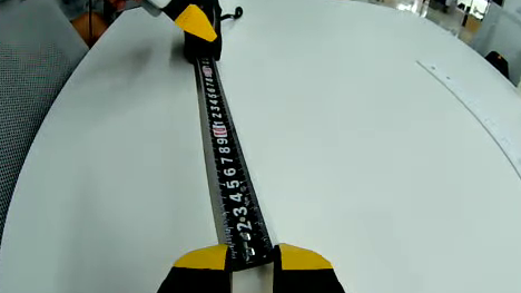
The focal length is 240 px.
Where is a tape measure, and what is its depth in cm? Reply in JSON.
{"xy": [236, 210], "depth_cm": 12.8}
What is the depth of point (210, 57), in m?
0.268
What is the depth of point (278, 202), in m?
0.148
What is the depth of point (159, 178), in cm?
15.4
